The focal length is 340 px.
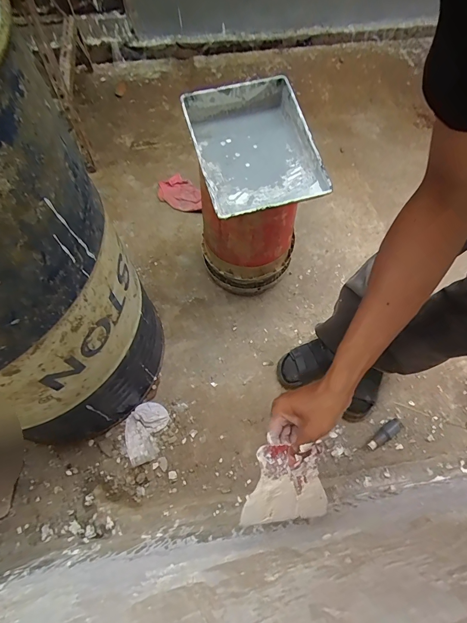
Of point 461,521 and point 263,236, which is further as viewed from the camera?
point 263,236

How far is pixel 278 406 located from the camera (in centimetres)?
44.6

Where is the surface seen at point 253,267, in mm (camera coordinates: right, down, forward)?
(64, -140, 1091)

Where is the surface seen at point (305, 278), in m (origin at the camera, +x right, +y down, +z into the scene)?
(0.274, -0.123, 1.293)

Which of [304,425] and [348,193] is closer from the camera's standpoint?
[304,425]

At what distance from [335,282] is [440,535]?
98.2 cm

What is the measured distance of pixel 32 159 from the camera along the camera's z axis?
1.290ft

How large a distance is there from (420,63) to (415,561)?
2.47 metres

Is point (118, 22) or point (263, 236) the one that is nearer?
point (263, 236)

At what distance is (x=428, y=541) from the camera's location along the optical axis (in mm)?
400

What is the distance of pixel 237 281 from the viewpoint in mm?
1154

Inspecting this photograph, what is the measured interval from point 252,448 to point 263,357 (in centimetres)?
28.8

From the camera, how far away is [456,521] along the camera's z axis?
1.469ft

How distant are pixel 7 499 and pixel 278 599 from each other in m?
0.98

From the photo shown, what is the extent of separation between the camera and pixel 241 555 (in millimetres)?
483

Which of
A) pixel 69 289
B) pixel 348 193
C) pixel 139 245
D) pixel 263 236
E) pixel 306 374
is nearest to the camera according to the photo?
pixel 69 289

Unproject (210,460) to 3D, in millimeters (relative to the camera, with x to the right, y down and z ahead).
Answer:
(-68, 442, 1012)

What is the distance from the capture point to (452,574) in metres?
0.31

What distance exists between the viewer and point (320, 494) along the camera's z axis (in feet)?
1.55

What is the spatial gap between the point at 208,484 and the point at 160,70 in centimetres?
214.2

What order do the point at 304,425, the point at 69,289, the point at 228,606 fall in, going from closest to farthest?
the point at 228,606 < the point at 304,425 < the point at 69,289

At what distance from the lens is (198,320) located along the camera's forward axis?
1.21m

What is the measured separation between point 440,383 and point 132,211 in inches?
52.42
